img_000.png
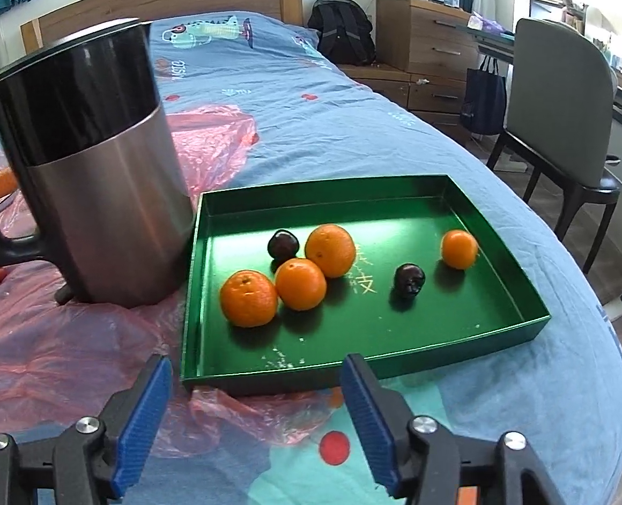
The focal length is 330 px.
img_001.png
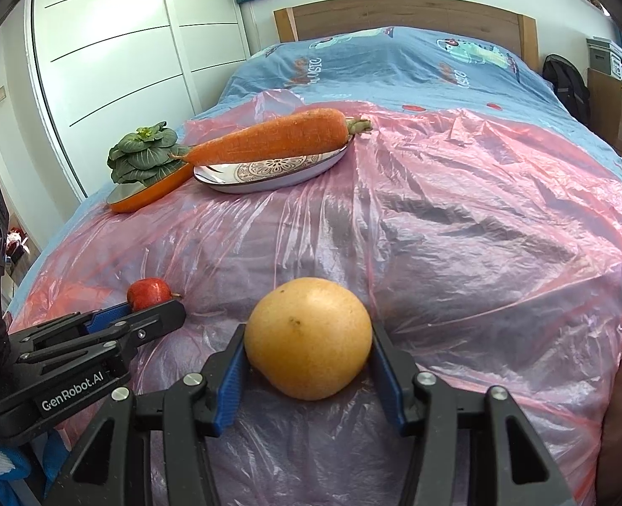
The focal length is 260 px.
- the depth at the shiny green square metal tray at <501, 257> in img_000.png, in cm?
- 29.6 centimetres
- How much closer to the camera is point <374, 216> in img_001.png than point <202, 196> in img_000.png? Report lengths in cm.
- 18.2 centimetres
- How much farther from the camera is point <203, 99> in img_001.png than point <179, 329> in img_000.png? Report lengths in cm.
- 84.9 centimetres
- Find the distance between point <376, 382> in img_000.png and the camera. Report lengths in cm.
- 9.8 centimetres
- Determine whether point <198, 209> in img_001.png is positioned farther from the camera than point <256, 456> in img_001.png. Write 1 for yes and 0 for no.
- 1
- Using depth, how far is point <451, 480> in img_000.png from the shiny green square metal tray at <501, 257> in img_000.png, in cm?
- 29.4 centimetres
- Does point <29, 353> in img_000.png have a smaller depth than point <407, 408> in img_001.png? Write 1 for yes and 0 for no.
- 0
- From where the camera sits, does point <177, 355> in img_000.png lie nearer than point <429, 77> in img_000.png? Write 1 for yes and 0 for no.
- 1
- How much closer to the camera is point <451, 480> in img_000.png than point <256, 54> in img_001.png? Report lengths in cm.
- 91.2 centimetres
